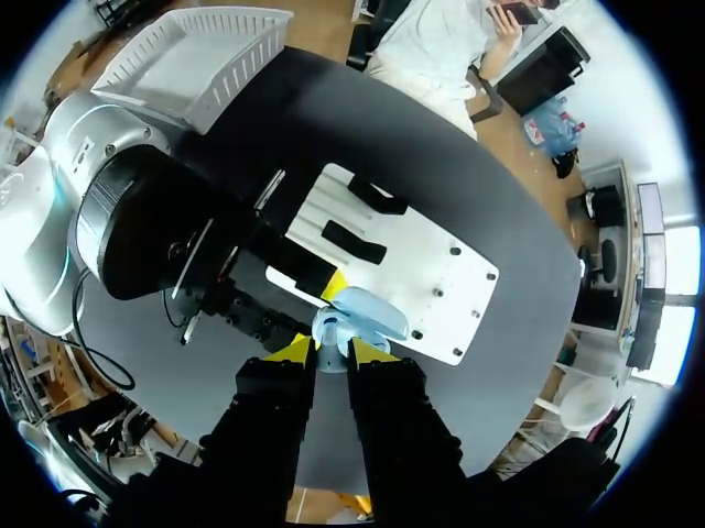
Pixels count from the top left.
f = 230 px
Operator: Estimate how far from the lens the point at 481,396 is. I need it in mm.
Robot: 303 mm.
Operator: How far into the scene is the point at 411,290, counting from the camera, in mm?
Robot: 278 mm.
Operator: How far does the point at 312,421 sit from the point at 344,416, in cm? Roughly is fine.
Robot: 5 cm.
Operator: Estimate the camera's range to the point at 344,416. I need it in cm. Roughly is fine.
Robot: 27 cm.
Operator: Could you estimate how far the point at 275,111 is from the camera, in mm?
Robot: 267 mm.
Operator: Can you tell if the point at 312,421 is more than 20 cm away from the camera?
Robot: Yep.
